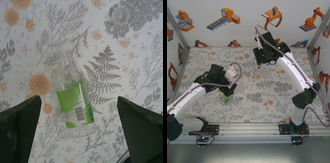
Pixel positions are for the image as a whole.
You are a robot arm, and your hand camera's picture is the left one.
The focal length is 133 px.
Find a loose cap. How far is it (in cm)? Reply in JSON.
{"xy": [120, 14], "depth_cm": 25.8}
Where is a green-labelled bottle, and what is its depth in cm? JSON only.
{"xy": [72, 102], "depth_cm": 22.9}
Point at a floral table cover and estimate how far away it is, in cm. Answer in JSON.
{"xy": [146, 68], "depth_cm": 27.8}
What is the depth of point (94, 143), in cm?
30.8
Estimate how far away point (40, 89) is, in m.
0.283
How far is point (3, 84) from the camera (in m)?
0.280
